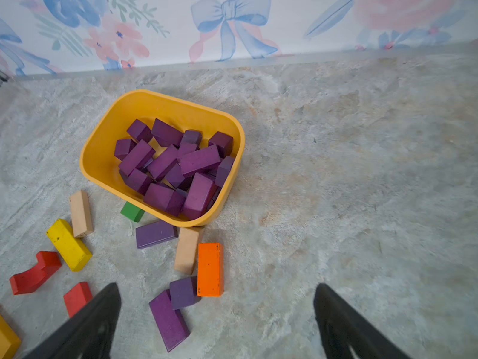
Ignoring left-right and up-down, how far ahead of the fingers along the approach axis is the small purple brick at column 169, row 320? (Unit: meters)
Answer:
0.094 meters
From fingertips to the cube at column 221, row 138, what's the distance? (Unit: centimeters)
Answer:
23.1 centimeters
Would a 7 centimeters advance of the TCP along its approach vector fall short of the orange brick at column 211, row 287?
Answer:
yes
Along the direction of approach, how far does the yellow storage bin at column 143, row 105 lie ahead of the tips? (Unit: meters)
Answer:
0.308 meters
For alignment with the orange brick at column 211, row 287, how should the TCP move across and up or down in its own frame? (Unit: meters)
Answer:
left 0.014 meters, down 0.135 meters
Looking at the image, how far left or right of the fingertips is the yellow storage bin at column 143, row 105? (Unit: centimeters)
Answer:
left 14.0 centimeters
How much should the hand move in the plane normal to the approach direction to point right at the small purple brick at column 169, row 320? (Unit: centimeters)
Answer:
left 6.8 centimeters, down 18.1 centimeters
